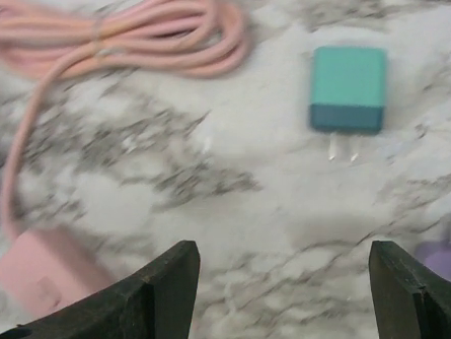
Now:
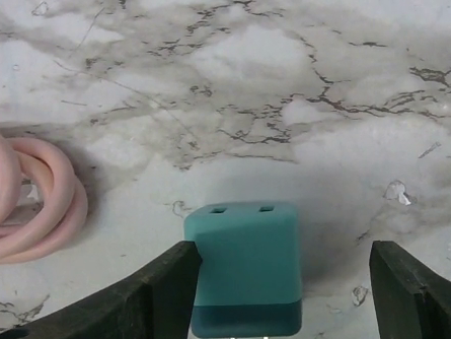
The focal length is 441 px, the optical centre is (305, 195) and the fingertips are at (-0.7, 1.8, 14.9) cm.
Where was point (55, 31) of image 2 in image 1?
out of view
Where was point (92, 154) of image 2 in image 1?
[255, 17]
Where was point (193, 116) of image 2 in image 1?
out of view
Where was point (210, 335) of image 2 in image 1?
[317, 132]
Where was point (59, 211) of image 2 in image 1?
[232, 43]
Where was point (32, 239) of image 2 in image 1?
[214, 57]
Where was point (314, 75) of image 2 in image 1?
out of view
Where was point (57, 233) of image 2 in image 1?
[227, 60]
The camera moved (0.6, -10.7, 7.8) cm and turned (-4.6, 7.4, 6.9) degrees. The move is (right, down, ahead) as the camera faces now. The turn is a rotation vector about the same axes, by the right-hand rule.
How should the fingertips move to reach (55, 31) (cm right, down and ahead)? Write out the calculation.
Same point in image 1: out of view, so can't triangulate
Estimated depth ~ 16.6 cm
Right of the camera = (x - centre x) * depth / focal length = (55 - 305) * 16.6 / 441 = -9.4 cm
Down from the camera = (y - centre y) * depth / focal length = (31 - 195) * 16.6 / 441 = -6.2 cm
Offset = (right, down, depth) - fingertips = (-9.4, -6.2, 16.6) - (-0.7, 1.8, 14.9) = (-8.7, -8.0, 1.7) cm
Would the fingertips close on that exact spot? no
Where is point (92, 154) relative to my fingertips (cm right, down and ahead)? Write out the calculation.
Same point in image 1: (255, 17)
Lens distortion: small
With the camera's turn undone = (255, 17) rotated by (4.6, -7.4, -6.9) degrees = (168, -20)
Shift in y = -20 - 154 = -174 px
Pixels from centre = -20 - 195 = -215 px
Depth = (focal length * move down - pixels from centre * move ahead) / shift = (441 * (-10.7) - (-215) * 7.8) / (-174) = (-4718.7 - (-1677)) / (-174) = -3041.7 / (-174) = 17.5 cm
Right of the camera = (x - centre x) * depth / focal length = (92 - 305) * 17.5 / 441 = -8.5 cm
Down from the camera = (y - centre y) * depth / focal length = (154 - 195) * 17.5 / 441 = -1.6 cm
Offset = (right, down, depth) - fingertips = (-8.5, -1.6, 17.5) - (-0.7, 1.8, 14.9) = (-7.8, -3.4, 2.6) cm
Would the fingertips close on that exact spot? no
